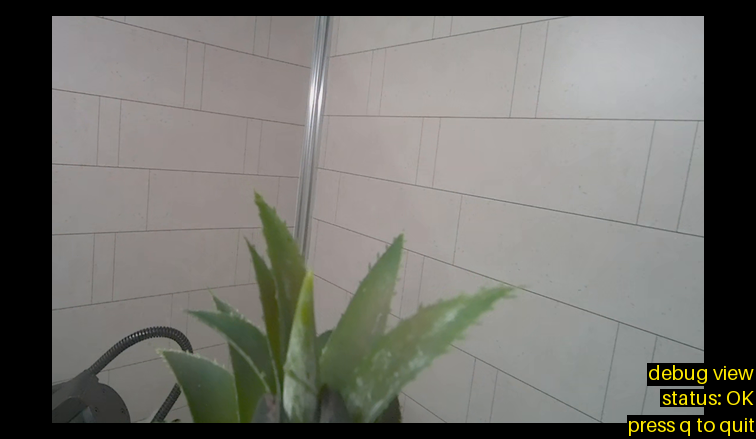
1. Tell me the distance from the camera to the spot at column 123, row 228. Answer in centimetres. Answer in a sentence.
Looking through the camera, the spot at column 123, row 228 is about 69.4 cm away.
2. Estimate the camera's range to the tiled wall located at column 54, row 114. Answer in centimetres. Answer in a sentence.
From the viewpoint of this photo, the tiled wall located at column 54, row 114 is 57.1 cm away.
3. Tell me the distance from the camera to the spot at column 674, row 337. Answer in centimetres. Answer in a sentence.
From the lens, the spot at column 674, row 337 is about 55.9 cm away.
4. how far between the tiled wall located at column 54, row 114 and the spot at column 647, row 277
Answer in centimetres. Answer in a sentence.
The 3D distance between the tiled wall located at column 54, row 114 and the spot at column 647, row 277 comes to 89.7 cm.
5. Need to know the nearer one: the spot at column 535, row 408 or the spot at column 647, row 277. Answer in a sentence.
Comparing how far the spot at column 535, row 408 and the spot at column 647, row 277 are from the camera, the nearer is the spot at column 647, row 277.
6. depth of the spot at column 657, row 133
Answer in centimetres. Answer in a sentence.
From where the picture was taken, the spot at column 657, row 133 is about 54.7 cm away.
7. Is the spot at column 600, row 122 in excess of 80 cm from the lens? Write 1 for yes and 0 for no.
0
